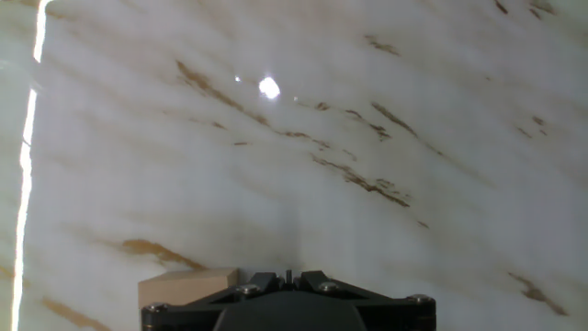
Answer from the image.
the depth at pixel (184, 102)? 34.6 centimeters.
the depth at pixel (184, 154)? 33.9 centimeters.
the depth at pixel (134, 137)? 34.0 centimeters.
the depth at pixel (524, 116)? 34.9 centimeters.
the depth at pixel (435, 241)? 33.1 centimeters.
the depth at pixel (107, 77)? 34.8 centimeters.
